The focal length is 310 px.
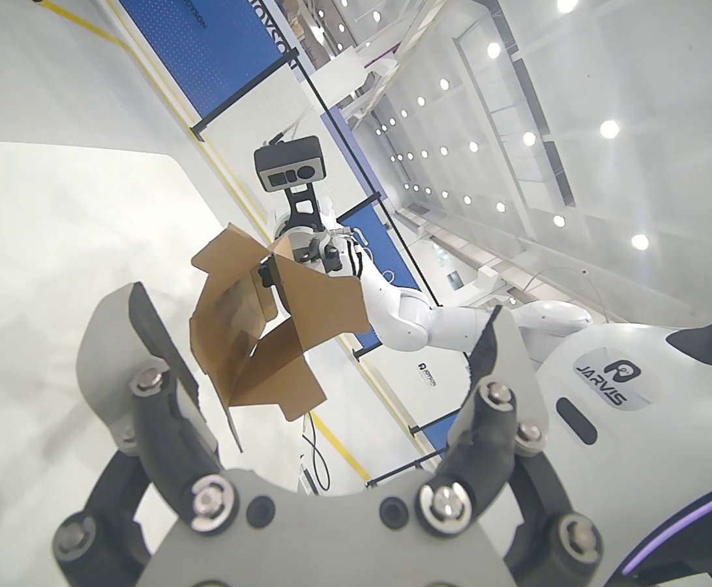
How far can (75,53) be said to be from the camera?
1.562 metres

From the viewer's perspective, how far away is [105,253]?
352 mm

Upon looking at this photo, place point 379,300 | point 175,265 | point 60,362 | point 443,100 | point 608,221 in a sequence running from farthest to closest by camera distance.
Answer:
1. point 443,100
2. point 608,221
3. point 379,300
4. point 175,265
5. point 60,362

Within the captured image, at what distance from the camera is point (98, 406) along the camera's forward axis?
71 mm

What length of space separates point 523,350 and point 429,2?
5166mm

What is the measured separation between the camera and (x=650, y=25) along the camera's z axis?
95.39 inches

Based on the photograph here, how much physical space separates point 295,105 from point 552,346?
2.953 metres

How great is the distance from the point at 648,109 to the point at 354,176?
283.8 cm

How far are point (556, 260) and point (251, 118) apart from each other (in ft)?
16.244

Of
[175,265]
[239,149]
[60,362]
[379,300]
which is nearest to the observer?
[60,362]

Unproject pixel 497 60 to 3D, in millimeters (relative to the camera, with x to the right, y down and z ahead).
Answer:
(1847, -3031, 4037)

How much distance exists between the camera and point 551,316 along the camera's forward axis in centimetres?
58.1

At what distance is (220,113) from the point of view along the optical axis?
2710 millimetres

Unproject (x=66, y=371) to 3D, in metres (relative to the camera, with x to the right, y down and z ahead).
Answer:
(-0.255, 0.069, 0.246)

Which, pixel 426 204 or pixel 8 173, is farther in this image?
pixel 426 204

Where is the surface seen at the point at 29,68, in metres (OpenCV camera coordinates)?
(-1.462, -1.018, 1.155)

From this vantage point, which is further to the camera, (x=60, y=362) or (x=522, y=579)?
(x=60, y=362)

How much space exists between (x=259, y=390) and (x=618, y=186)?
4.793 metres

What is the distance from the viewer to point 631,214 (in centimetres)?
370.4

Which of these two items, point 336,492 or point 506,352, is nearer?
point 506,352

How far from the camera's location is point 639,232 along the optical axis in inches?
146.75

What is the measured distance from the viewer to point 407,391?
3.836m

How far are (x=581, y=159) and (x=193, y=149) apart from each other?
435.2 cm
